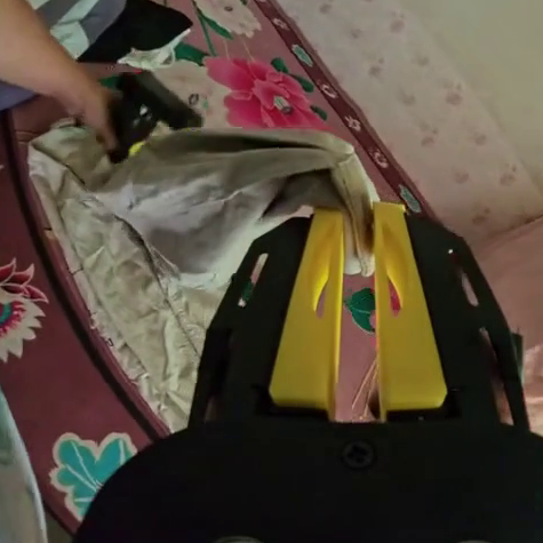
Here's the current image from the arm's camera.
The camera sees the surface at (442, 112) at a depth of 1.5 m.
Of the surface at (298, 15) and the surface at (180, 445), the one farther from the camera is the surface at (298, 15).
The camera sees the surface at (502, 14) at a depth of 1.0 m.
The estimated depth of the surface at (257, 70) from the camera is 1.3 m.
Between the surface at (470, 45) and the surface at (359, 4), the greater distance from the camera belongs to the surface at (359, 4).
